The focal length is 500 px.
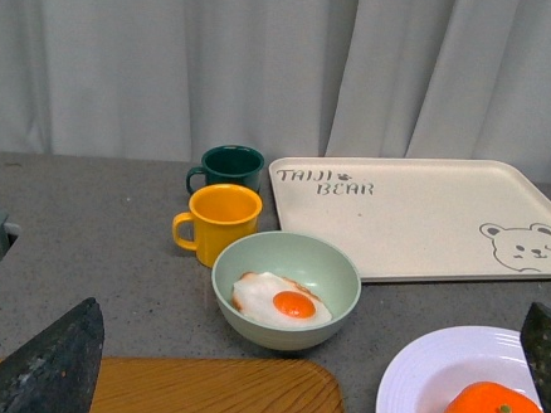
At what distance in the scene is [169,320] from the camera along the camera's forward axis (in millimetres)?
472

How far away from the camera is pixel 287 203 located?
2.194 feet

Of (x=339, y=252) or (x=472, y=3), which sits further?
(x=472, y=3)

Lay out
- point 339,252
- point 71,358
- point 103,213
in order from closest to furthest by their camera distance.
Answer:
point 71,358 → point 339,252 → point 103,213

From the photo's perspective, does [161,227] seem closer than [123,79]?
Yes

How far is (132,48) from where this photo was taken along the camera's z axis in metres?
0.67

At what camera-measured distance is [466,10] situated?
0.64 meters

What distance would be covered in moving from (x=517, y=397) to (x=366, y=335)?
0.15 meters

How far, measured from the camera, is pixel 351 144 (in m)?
0.75

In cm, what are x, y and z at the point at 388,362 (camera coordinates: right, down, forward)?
(10.1, 14.0, 45.0)

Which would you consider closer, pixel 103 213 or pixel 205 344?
pixel 205 344

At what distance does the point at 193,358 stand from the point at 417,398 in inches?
7.27

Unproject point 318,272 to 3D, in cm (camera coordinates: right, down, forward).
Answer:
(4.3, 6.6, 50.2)

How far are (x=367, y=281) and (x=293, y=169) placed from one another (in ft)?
0.85

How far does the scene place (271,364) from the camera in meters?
0.42

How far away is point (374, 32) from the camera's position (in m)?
0.66

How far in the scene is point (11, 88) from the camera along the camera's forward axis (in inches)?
27.71

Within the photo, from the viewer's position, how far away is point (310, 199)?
67.8 cm

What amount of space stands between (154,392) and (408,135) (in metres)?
0.54

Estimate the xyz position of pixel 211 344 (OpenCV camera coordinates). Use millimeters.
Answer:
(-58, 125, 451)

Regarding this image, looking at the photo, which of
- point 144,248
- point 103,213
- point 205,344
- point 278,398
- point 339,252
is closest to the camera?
point 278,398

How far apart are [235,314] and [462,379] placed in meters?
0.20

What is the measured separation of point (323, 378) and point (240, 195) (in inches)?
8.97
